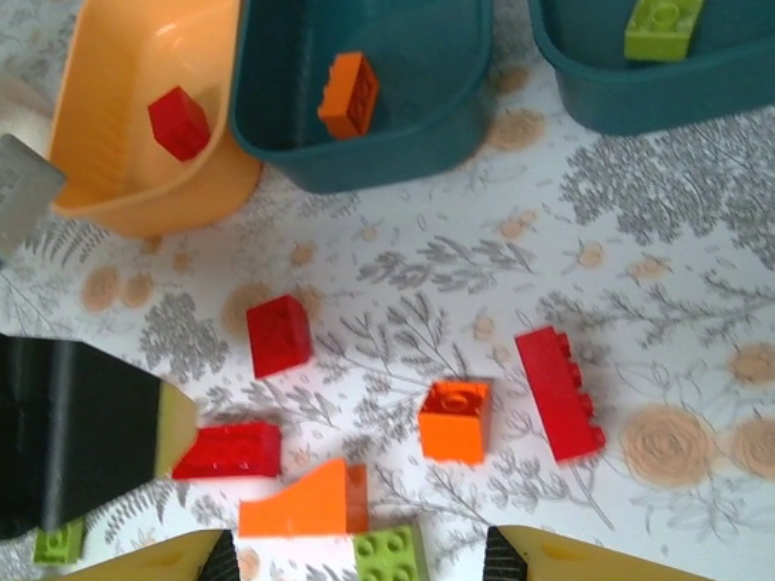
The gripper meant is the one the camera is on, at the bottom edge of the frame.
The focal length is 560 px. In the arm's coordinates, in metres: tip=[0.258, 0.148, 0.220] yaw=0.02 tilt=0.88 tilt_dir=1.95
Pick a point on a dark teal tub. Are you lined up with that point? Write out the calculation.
Dark teal tub: at (428, 49)
Where the gripper would land if lowered straight down: (522, 550)
Error right in the image ≈ -0.021 m
Error up in the image ≈ 0.325 m
Image right, in the arm's axes = (cos(yaw), sin(yaw)) = (cos(0.02), sin(0.02)) = (1.000, 0.020)
Image up, in the arm's axes = (-sin(yaw), cos(yaw)) = (-0.020, 1.000)
Move = error right × image right + error up × image up = -0.021 × (1.000, 0.020) + 0.325 × (-0.020, 1.000) = (-0.028, 0.325) m
New position = tip + move = (0.258, 0.148) + (-0.028, 0.325) = (0.230, 0.473) m
Distance to move = √((-0.028)² + 0.325²) = 0.326 m
Lined up (within 0.02 m)? 0.326 ≥ 0.02, so no
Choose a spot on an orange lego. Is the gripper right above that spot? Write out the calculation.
Orange lego: at (352, 91)
Where the gripper would land if lowered straight down: (522, 550)
Error right in the image ≈ -0.066 m
Error up in the image ≈ 0.277 m
Image right, in the arm's axes = (cos(yaw), sin(yaw)) = (cos(0.02), sin(0.02)) = (1.000, 0.020)
Image up, in the arm's axes = (-sin(yaw), cos(yaw)) = (-0.020, 1.000)
Move = error right × image right + error up × image up = -0.066 × (1.000, 0.020) + 0.277 × (-0.020, 1.000) = (-0.072, 0.276) m
New position = tip + move = (0.258, 0.148) + (-0.072, 0.276) = (0.186, 0.424) m
Distance to move = √((-0.072)² + 0.276²) = 0.285 m
Lined up (within 0.02 m)? 0.285 ≥ 0.02, so no
